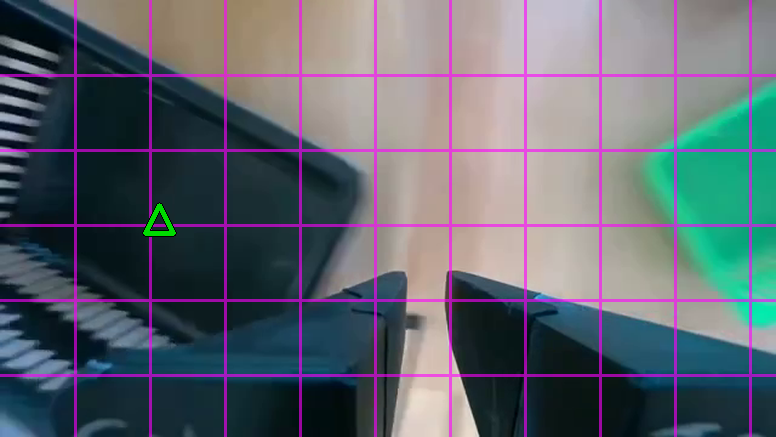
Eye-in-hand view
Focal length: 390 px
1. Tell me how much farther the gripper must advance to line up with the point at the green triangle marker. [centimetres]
About 20.9 cm along the axis.
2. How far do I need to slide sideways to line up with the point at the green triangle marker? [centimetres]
About 20.4 cm left.
